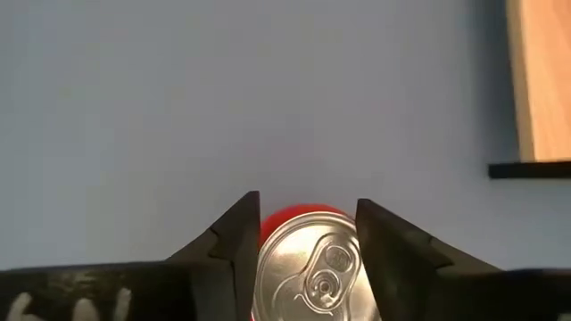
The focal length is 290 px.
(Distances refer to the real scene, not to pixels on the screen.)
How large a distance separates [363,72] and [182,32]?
150mm

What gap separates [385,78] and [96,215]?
0.25 m

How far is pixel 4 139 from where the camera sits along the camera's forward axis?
0.24 meters

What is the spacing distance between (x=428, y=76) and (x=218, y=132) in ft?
0.55

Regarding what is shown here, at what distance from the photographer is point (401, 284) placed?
7.5 centimetres

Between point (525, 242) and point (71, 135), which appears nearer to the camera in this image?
point (525, 242)

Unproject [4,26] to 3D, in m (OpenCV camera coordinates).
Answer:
(-0.240, -0.115, 0.243)

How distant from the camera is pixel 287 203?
0.716ft

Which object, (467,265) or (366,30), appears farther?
(366,30)

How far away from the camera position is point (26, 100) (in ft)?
0.79

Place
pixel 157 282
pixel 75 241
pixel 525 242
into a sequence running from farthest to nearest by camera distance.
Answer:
pixel 75 241 → pixel 525 242 → pixel 157 282

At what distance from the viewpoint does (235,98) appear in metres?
0.23

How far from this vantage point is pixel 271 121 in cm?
22.5

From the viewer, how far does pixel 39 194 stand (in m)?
0.23

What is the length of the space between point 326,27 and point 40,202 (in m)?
0.27

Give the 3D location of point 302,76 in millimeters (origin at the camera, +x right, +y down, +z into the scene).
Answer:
(12, -67, 226)

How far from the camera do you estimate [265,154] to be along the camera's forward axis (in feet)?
0.73

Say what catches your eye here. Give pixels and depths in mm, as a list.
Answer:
- shelf (542, 82): 175 mm
